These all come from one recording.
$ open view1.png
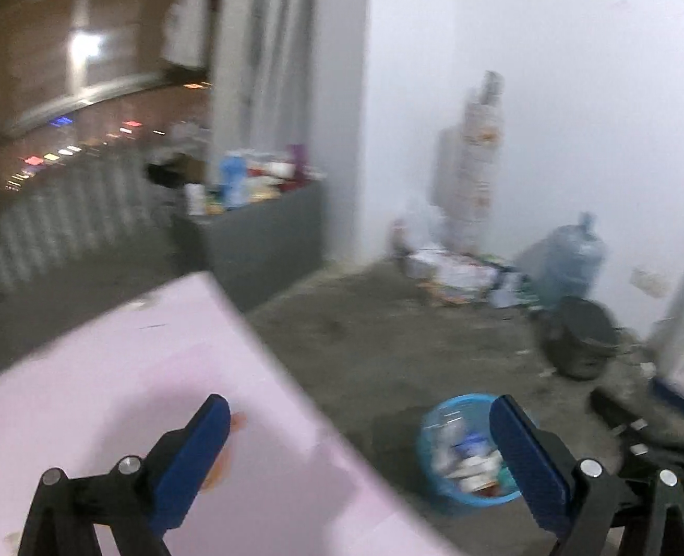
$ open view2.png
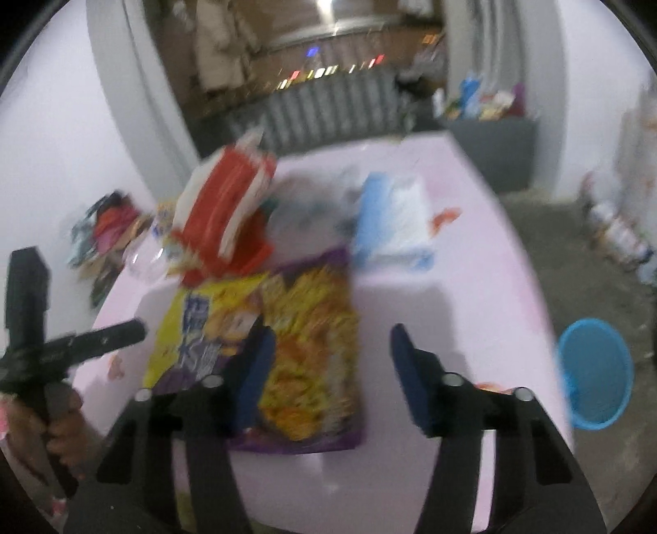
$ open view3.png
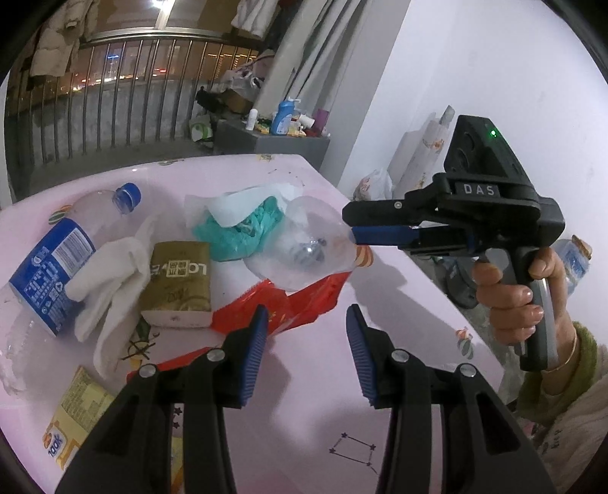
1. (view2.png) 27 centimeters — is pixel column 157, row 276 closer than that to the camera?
No
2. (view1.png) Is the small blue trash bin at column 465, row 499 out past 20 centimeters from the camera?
Yes
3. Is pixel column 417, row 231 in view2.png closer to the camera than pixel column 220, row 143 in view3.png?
Yes
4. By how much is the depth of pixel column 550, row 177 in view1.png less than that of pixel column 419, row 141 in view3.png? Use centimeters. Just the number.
24
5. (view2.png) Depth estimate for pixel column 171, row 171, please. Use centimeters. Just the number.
117
